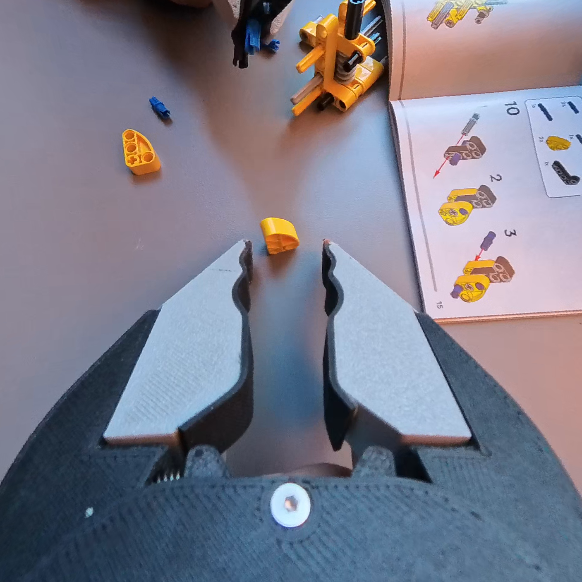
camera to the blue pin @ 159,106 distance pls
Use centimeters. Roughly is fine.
18 centimeters
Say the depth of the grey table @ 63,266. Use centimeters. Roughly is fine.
16 centimeters
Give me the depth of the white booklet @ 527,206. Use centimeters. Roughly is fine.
16 centimeters
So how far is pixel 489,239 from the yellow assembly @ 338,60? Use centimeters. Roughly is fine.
12 centimeters
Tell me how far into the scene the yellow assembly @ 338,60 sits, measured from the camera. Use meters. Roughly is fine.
0.16 meters
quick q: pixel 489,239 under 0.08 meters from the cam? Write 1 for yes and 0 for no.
0
